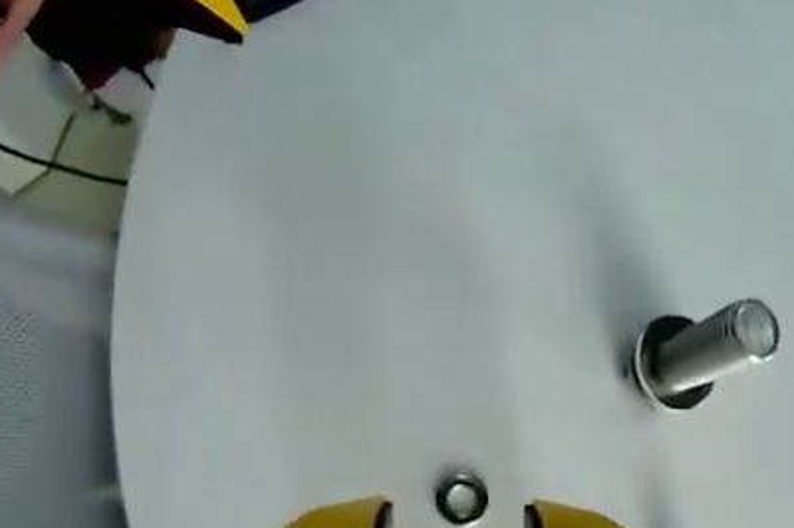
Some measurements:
How wide should I open the fingers to get around the small washer at (461,497) in centimetres?
Answer:
1.8
What distance separates the small washer at (461,497) from the camera in centimetres?
Answer:
13.8
